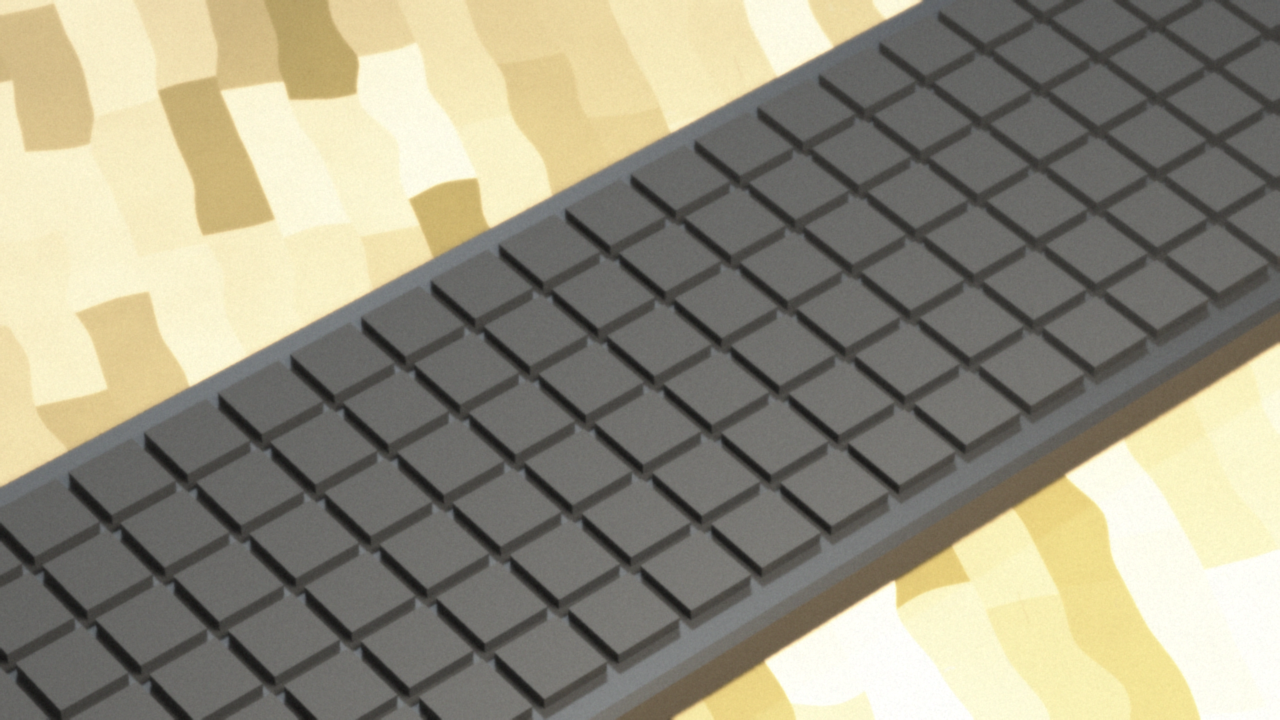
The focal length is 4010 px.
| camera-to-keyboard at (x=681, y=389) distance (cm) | 85.7 |
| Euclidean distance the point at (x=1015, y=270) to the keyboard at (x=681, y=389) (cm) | 8.4 |
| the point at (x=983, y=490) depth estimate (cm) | 84.4 |
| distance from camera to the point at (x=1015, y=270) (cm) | 88.7 |
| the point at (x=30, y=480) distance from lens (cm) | 83.8 |
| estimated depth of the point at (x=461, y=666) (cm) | 80.2 |
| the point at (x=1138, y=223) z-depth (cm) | 89.9 |
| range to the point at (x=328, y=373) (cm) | 85.9 |
